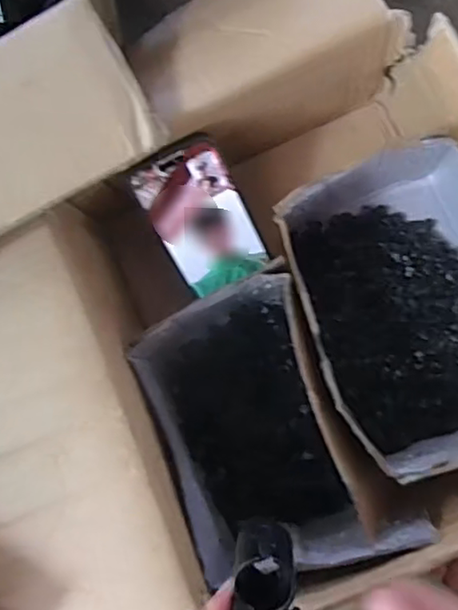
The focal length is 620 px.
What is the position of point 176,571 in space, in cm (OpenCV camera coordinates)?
(-3.1, 15.9, 39.5)

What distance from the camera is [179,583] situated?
395 millimetres

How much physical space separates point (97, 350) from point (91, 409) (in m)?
0.037

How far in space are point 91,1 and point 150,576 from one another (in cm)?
37.7

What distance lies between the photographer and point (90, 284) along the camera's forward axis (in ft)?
1.365

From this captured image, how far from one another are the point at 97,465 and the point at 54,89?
0.243 metres

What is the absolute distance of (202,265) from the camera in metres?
0.494

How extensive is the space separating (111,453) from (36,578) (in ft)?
0.310

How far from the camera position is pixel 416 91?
0.478 metres

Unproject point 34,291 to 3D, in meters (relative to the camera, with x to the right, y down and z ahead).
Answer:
(-0.124, -0.010, 0.404)

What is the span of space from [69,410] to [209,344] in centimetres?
14.8

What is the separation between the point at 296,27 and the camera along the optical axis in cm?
41.9

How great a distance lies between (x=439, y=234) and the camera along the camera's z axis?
51.3cm

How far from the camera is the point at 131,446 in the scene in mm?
401

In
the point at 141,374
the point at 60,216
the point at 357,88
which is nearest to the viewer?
the point at 60,216

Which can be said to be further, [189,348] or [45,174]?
[189,348]

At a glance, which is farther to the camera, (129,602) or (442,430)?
(442,430)

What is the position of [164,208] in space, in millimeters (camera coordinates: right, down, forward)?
(-48, -72, 460)

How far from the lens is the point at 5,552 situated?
420 mm

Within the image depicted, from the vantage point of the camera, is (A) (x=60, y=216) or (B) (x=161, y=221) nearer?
(A) (x=60, y=216)

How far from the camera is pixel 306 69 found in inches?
16.68

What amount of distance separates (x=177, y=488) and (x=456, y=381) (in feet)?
0.763

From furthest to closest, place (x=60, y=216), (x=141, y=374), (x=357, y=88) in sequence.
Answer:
1. (x=357, y=88)
2. (x=141, y=374)
3. (x=60, y=216)
